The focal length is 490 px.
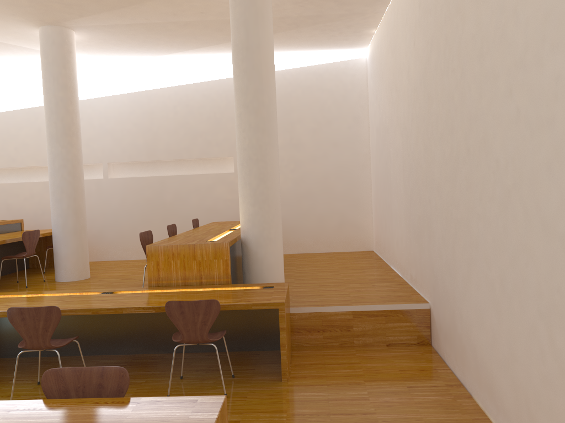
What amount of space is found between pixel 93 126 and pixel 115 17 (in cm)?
263

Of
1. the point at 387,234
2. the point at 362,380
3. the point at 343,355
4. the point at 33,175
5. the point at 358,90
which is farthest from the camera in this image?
the point at 33,175

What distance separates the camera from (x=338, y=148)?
26.0 ft

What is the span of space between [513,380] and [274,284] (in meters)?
2.16

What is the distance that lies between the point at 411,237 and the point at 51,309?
11.1ft

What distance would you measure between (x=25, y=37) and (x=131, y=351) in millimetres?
4760

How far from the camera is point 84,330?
4456 millimetres

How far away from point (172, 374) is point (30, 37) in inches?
207

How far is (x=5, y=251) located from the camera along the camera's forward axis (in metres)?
7.16

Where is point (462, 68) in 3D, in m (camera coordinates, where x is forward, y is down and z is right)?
(3.19, -0.93, 1.18)

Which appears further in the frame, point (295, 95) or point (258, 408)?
point (295, 95)

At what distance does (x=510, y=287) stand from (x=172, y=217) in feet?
20.8

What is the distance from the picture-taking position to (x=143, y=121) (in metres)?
8.08

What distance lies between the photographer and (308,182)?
26.2ft

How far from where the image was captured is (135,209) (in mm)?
8156

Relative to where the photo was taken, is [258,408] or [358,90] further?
[358,90]

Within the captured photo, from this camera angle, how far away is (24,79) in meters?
8.27

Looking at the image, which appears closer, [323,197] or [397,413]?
[397,413]

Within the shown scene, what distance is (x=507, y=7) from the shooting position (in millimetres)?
2458

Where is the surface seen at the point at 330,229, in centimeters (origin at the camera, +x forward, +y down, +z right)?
(800, 29, 78)

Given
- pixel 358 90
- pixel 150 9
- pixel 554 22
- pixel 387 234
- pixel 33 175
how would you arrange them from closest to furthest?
pixel 554 22 < pixel 150 9 < pixel 387 234 < pixel 358 90 < pixel 33 175

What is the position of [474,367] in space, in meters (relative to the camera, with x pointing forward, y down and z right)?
(3.22, 1.03, 1.26)

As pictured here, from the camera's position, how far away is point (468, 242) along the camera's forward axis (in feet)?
10.6
